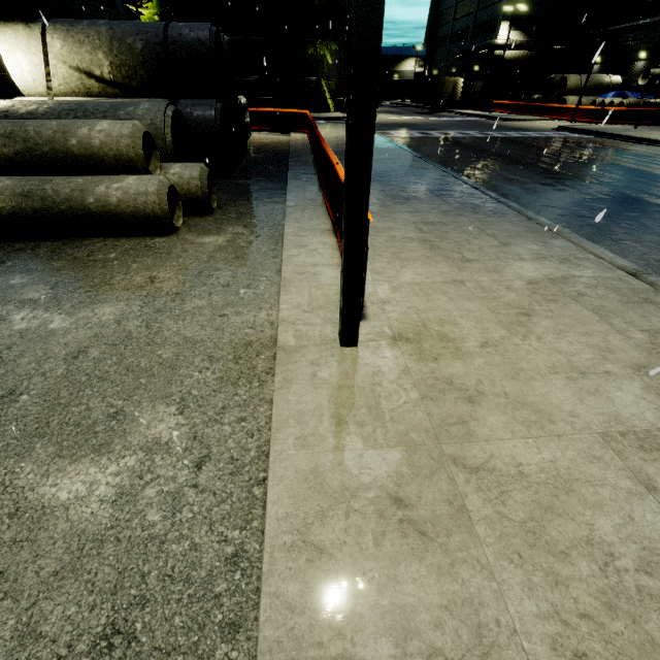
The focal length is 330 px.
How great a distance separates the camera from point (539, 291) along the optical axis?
4.35 meters

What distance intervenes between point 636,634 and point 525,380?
176cm

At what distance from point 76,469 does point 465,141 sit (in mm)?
22695

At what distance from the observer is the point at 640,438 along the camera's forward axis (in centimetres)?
251

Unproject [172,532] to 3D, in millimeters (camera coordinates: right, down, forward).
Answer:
(-989, 1275, 2076)

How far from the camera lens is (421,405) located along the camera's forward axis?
275 cm

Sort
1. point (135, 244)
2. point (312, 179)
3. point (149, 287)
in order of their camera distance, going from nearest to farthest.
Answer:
point (149, 287) → point (135, 244) → point (312, 179)

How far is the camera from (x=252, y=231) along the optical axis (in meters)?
6.44

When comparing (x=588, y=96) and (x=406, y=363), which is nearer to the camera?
(x=406, y=363)

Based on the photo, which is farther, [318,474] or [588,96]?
[588,96]

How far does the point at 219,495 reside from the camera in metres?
2.27

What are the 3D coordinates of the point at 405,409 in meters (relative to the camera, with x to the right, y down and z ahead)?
(0.62, 0.66, 2.71)

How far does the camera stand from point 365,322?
3.72 meters

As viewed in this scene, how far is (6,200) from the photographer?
5.55m

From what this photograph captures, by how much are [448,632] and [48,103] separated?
10967 millimetres

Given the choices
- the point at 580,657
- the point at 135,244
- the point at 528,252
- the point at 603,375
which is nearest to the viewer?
the point at 580,657

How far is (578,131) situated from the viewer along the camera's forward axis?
78.5 feet

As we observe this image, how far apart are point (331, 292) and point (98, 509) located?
121 inches

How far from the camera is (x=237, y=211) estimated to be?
744 cm

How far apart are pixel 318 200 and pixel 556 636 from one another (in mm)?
7748

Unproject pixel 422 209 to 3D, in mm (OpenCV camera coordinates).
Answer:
(2026, -2637, 7242)

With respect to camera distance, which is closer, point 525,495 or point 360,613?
point 360,613

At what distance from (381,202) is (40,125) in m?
6.48
